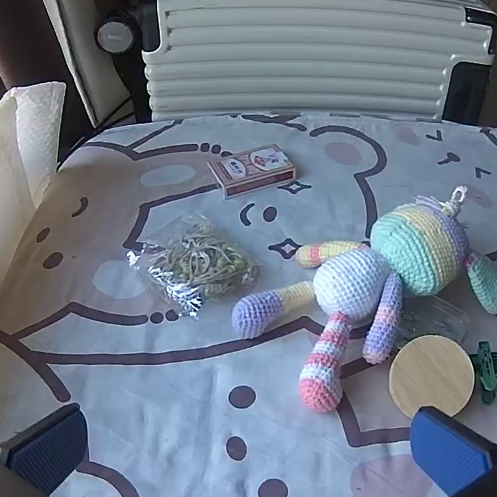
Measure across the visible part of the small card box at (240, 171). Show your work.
Real size: about 8.9 cm
Endpoints: (215, 179), (289, 159)
Size in pixels = sqrt((289 - 215)^2 + (179 - 159)^2) = 77 px
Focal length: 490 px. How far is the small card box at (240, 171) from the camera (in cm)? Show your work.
Distance from the camera = focal length * real size / size in pixels = 490 * 8.9 / 77 = 56.6 cm
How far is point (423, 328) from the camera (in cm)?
41.2
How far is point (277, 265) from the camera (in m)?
0.468
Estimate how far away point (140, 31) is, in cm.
55.2
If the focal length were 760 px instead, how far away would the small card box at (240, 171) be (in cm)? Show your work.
Distance from the camera = focal length * real size / size in pixels = 760 * 8.9 / 77 = 87.8 cm
